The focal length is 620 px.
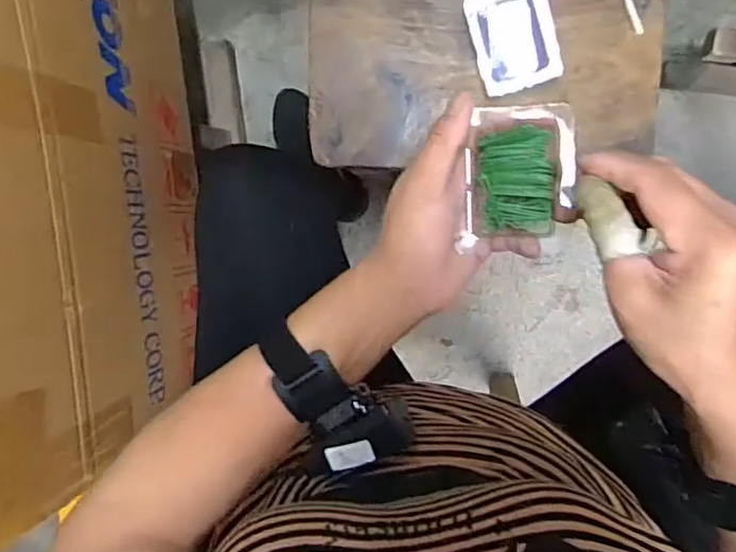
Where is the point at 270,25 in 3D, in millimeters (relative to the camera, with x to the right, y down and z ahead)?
(-159, -413, 1031)

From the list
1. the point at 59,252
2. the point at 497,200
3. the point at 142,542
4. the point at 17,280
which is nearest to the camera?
the point at 142,542

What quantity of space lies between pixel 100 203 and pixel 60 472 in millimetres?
229

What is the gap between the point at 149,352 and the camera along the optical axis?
2.104 ft

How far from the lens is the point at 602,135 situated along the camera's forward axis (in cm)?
54.6

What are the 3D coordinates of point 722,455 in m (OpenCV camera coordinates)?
(0.184, 0.093, 0.313)

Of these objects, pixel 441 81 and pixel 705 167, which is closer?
pixel 441 81

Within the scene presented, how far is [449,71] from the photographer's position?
0.561 meters

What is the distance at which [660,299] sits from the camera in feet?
0.889

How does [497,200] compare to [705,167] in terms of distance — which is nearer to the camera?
[497,200]

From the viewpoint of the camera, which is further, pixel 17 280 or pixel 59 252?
pixel 59 252

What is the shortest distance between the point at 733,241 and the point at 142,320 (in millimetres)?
538

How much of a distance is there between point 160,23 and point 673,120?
77.2cm

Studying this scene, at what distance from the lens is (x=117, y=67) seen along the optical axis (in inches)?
24.47

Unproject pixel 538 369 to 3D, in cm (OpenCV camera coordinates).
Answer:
(29.6, 16.2, 106.2)

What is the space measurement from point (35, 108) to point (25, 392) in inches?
8.51

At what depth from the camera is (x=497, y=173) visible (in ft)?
1.172

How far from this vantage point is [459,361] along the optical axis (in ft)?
3.509

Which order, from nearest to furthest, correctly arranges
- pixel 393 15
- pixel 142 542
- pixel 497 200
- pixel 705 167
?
1. pixel 142 542
2. pixel 497 200
3. pixel 393 15
4. pixel 705 167

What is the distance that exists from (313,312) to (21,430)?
255mm

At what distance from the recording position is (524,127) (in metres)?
0.353

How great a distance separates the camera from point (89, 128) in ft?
1.818

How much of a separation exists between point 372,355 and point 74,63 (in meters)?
0.397
